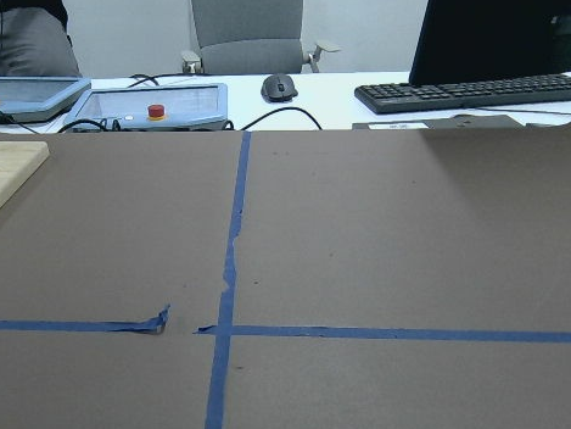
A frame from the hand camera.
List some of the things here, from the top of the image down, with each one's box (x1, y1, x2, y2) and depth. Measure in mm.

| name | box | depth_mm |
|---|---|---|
| computer mouse | [262, 73, 298, 102] | 1159 |
| red button | [147, 105, 164, 119] | 984 |

